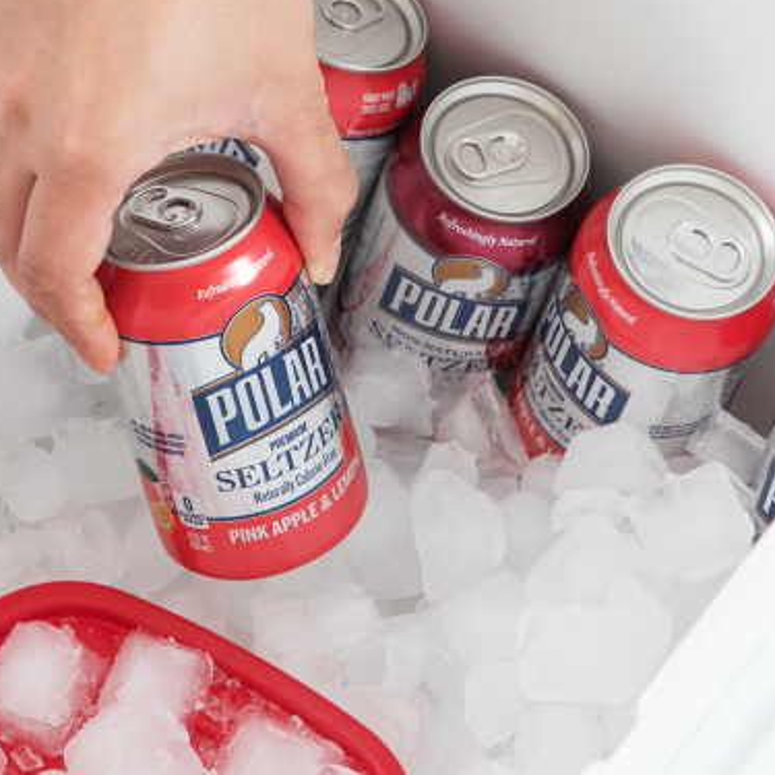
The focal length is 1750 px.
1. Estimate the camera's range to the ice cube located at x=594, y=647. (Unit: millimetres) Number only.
485
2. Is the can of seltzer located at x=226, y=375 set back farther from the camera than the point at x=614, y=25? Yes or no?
No.
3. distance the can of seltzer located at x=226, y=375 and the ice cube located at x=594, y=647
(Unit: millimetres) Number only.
128
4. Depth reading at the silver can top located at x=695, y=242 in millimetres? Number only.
521
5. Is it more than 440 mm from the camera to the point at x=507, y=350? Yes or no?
Yes.
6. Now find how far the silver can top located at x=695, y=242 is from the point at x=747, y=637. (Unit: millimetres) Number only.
174
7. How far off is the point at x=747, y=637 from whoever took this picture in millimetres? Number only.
374
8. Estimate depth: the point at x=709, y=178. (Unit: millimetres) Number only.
532
